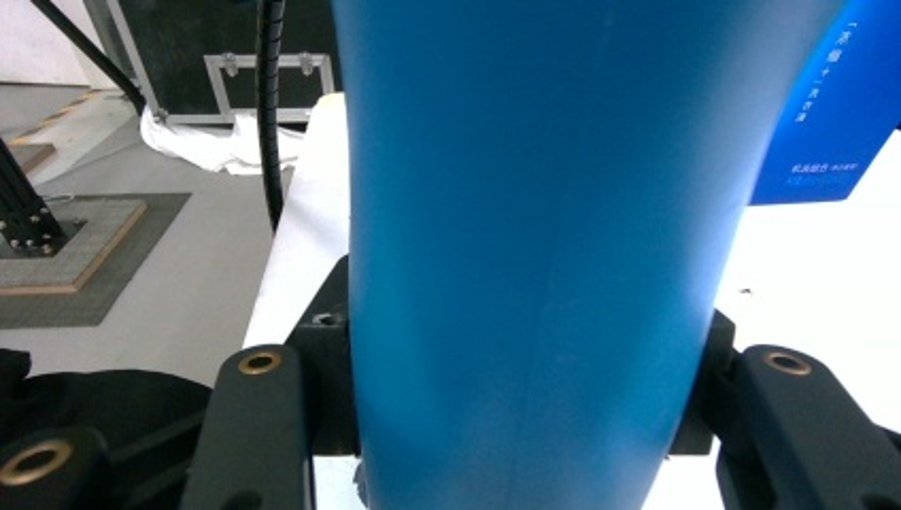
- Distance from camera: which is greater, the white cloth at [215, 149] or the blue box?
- The white cloth
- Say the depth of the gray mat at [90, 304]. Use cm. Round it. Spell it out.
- One hundred twenty-one centimetres
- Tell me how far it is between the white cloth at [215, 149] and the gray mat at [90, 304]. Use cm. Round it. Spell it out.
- Seventy-eight centimetres
